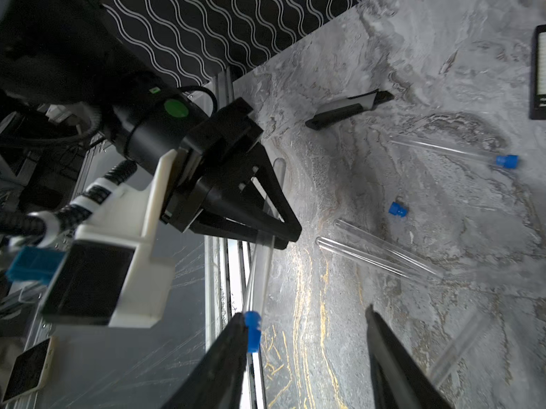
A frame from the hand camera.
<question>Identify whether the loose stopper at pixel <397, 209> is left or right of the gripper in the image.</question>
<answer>Looks like right.</answer>
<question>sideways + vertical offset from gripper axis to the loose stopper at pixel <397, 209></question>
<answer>Move the gripper 11.5 cm to the right and 6.8 cm down.</answer>
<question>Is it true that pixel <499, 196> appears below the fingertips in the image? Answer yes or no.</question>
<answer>No.</answer>
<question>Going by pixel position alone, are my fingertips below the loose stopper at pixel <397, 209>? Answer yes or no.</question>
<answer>Yes.</answer>
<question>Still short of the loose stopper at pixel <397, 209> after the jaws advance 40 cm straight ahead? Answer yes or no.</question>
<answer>no</answer>
